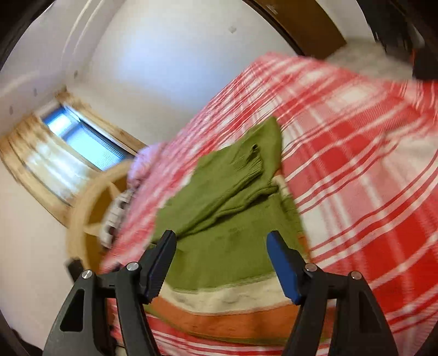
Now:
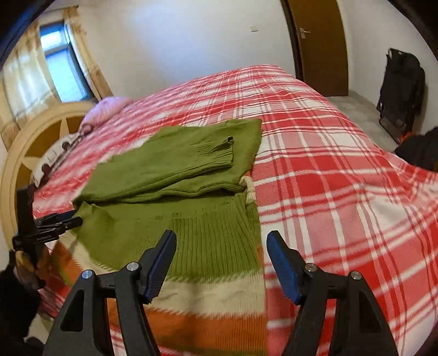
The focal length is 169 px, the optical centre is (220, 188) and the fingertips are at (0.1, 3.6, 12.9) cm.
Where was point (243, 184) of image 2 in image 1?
[276, 184]
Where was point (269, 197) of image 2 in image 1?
[302, 186]
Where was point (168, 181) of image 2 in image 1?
[218, 204]
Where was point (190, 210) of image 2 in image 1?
[242, 223]
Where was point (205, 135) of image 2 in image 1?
[236, 152]
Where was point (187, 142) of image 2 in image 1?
[224, 163]
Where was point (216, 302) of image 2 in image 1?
[274, 294]
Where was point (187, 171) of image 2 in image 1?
[230, 190]
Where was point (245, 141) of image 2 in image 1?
[267, 144]
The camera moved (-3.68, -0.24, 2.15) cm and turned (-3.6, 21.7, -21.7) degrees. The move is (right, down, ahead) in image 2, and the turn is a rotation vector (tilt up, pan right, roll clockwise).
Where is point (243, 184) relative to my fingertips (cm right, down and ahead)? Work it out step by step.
Same point in image 1: (276, 184)
Lens distortion: small
Without the rotation = (276, 184) rotated by (3.6, -21.7, 21.7) degrees = (211, 182)
Disparity in x = 211 - 243 = -32 px
Pixels from centre = 211 - 220 = -9 px
Depth = (focal length × move right - pixels from centre × move ahead) / disparity = (169 × (-3.68) - (-9) × 2.15) / (-32) = (-621.92 - (-19.35)) / (-32) = -602.57 / (-32) = 18.8 cm
Right of the camera = (x - centre x) × depth / focal length = (243 - 220) × 18.8 / 169 = 2.6 cm
Down from the camera = (y - centre y) × depth / focal length = (184 - 188) × 18.8 / 169 = -0.4 cm
Offset = (right, down, depth) - fingertips = (2.6, -0.4, 18.8) - (0.1, 3.6, 12.9) = (2.5, -4.0, 5.9) cm
Would closing now pinch that exact spot? no
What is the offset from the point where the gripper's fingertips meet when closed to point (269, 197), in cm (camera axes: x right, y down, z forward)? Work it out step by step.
Same point in image 1: (302, 186)
Lens distortion: too large to triangulate
Depth by eye ≈ 19.2 cm
Right of the camera = (x - centre x) × depth / focal length = (269 - 220) × 19.2 / 169 = 5.6 cm
Down from the camera = (y - centre y) × depth / focal length = (197 - 188) × 19.2 / 169 = 1.0 cm
Offset = (right, down, depth) - fingertips = (5.6, 1.0, 19.2) - (0.1, 3.6, 12.9) = (5.5, -2.6, 6.3) cm
Would closing now pinch that exact spot? no
